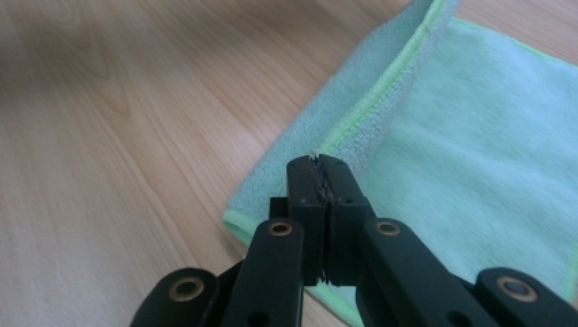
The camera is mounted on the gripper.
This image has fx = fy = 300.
Seen from the camera, the raised hem near [381, 87] lies at a depth of seventeen centimetres.
Seen from the camera, the spot at [536, 57] lies at a depth of twenty-three centimetres.
Seen from the camera, the spot at [307, 161] lies at a depth of eleven centimetres.
Seen from the camera, the spot at [319, 19] lies at a depth of twenty-five centimetres.
Seen from the camera, the spot at [108, 209] lies at a depth of sixteen centimetres.
